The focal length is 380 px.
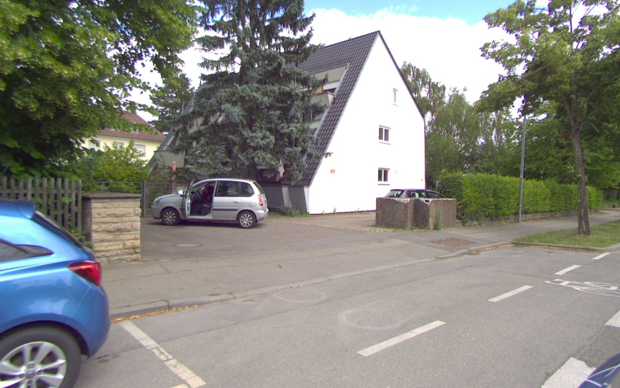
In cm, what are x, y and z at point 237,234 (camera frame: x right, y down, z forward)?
(-210, 113, 1073)

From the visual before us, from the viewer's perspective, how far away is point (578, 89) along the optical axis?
14.5 meters

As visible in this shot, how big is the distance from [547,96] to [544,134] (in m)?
18.3

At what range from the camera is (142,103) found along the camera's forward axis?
8245 mm

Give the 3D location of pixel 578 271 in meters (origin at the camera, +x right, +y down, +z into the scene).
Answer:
(5.38, 1.49, 7.78)

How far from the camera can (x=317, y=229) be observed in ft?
41.0

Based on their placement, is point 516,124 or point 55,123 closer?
point 55,123

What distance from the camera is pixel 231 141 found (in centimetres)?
1549

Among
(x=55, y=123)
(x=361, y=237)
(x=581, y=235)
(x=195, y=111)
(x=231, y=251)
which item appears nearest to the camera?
(x=55, y=123)

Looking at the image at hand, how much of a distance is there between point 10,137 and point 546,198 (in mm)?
23914

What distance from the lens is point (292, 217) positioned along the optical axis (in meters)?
16.8

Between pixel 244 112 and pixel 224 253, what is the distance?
8.46 m

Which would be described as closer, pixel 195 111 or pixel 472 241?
pixel 472 241

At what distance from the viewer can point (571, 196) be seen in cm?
2491

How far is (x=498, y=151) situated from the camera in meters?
35.7

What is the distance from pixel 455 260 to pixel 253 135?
9074 millimetres

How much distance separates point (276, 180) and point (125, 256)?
13.6 meters

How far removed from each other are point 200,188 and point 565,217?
824 inches

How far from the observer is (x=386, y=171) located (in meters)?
27.3

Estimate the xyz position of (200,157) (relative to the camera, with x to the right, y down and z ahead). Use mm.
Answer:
(-4671, -1500, 15781)

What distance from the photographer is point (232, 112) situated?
14132 mm

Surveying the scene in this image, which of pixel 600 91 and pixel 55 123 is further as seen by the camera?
pixel 600 91

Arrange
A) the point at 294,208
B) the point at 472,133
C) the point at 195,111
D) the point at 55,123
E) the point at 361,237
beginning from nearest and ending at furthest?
1. the point at 55,123
2. the point at 361,237
3. the point at 195,111
4. the point at 294,208
5. the point at 472,133
